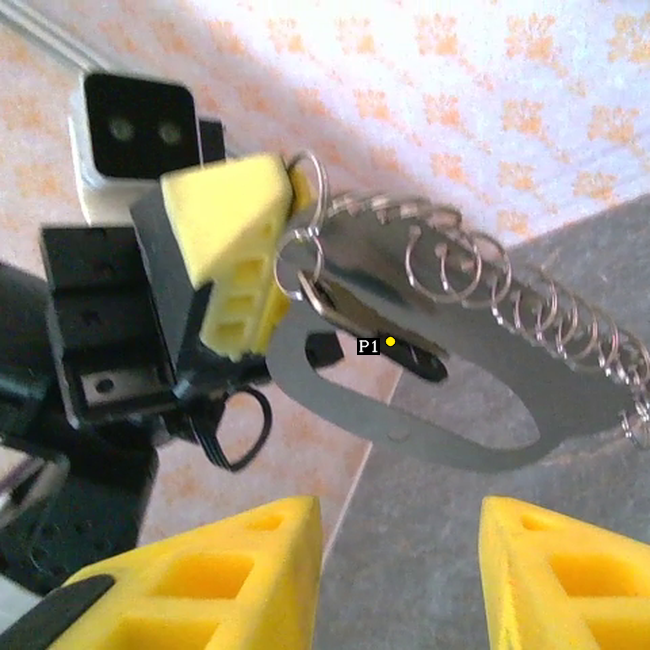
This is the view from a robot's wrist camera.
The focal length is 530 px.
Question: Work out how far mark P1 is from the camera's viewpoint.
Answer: 158 mm

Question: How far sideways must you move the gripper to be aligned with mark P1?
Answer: Left: 3 mm

